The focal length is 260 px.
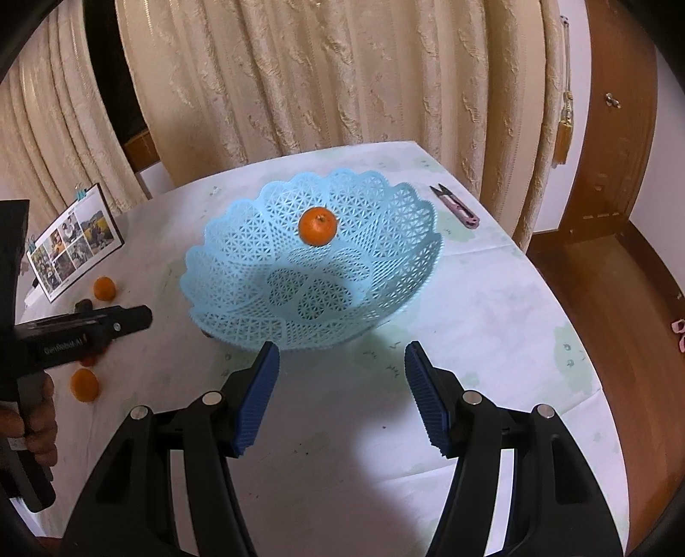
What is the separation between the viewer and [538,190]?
2.143ft

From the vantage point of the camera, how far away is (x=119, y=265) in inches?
13.29

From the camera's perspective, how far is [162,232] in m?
0.368

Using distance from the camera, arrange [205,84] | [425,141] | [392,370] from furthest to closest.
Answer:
[425,141], [205,84], [392,370]

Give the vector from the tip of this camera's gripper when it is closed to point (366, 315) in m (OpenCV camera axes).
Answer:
(0.018, -0.013, 0.056)

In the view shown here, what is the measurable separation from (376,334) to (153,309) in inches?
9.84

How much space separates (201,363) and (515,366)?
0.250m

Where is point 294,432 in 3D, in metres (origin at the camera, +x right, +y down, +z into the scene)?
(-0.029, 0.099, 0.151)

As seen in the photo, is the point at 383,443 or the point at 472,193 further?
the point at 472,193

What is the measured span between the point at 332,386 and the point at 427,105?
0.677 m

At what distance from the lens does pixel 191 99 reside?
0.478m

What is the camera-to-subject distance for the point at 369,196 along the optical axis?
10.24 inches

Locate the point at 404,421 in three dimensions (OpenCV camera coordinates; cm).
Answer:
(4.1, 8.8, 14.6)

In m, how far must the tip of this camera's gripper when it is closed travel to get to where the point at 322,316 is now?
0.081

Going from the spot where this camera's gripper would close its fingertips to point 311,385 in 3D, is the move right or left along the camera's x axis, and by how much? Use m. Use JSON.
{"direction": "left", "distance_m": 0.020}

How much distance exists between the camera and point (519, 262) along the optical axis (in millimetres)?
217

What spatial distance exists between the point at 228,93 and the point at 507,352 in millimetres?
751

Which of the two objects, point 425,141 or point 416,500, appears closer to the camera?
point 416,500

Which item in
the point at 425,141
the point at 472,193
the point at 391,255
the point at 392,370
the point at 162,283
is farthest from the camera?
the point at 472,193

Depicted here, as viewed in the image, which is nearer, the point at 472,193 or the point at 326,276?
the point at 326,276

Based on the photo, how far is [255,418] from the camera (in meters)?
0.079

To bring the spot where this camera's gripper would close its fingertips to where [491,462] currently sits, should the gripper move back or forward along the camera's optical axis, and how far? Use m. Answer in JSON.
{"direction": "back", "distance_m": 0.084}

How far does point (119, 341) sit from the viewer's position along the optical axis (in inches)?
8.86

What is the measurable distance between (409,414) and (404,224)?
0.157 m

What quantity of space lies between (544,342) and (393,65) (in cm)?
70.5

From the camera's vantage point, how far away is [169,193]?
0.430 meters

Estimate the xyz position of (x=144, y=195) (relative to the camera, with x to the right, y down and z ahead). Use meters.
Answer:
(-0.626, -0.276, 0.647)
